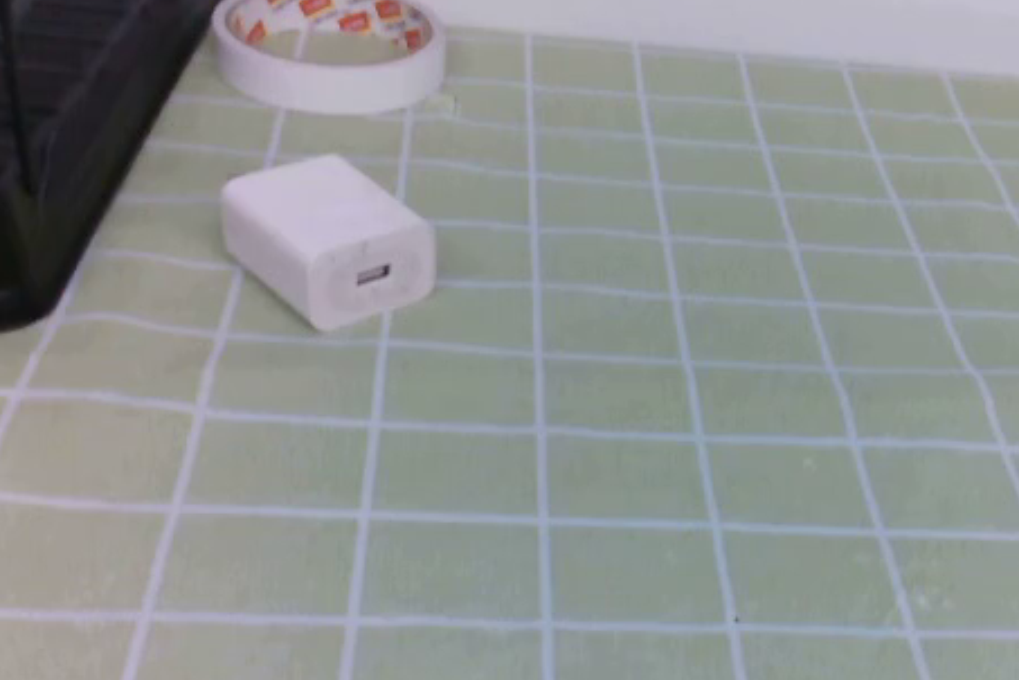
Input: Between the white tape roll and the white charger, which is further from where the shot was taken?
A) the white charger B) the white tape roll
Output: B
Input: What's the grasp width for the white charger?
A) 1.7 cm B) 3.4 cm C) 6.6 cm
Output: C
